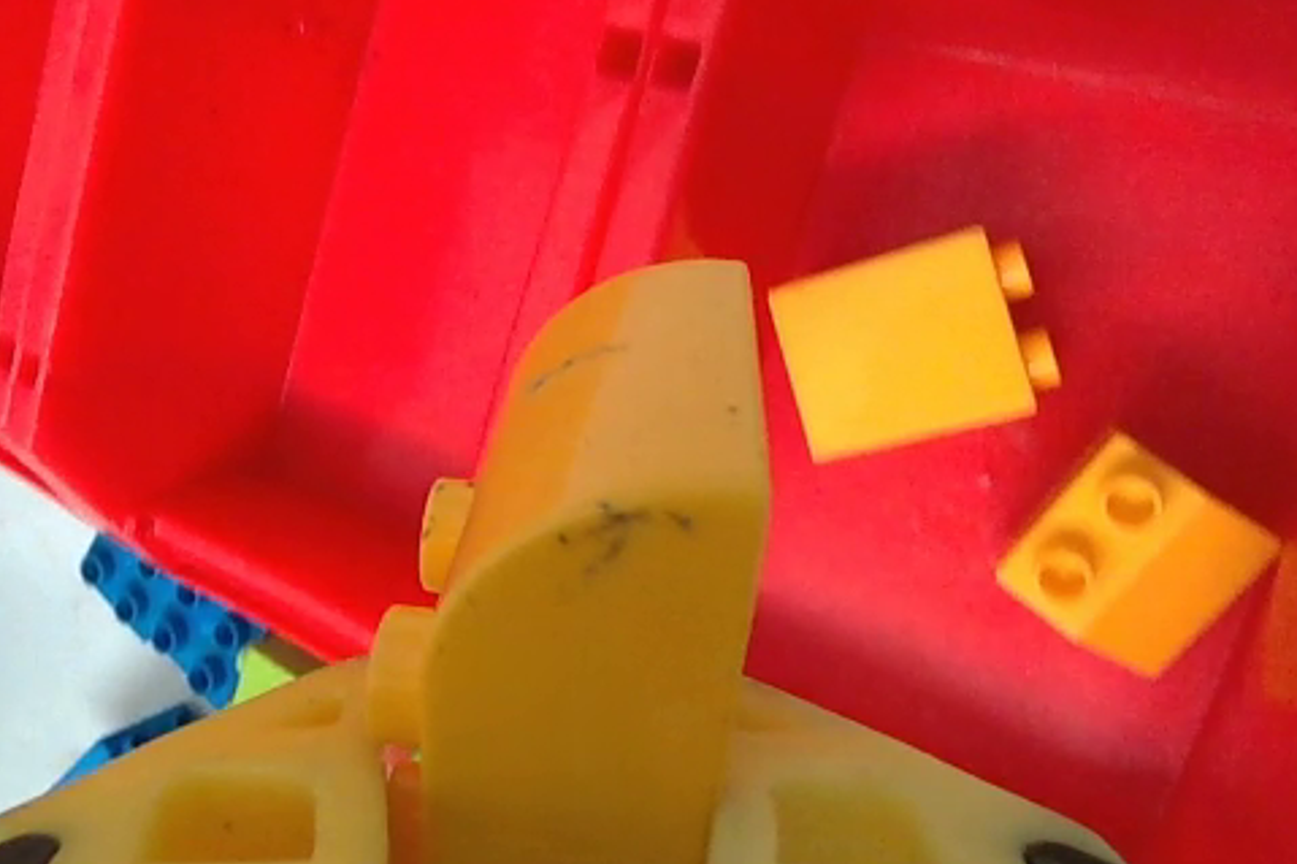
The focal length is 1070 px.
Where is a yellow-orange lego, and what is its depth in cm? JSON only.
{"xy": [1135, 559], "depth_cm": 17.3}
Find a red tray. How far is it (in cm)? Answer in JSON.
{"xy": [201, 112], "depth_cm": 23.3}
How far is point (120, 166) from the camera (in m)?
0.219
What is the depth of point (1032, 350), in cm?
17.6
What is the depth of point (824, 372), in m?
0.186
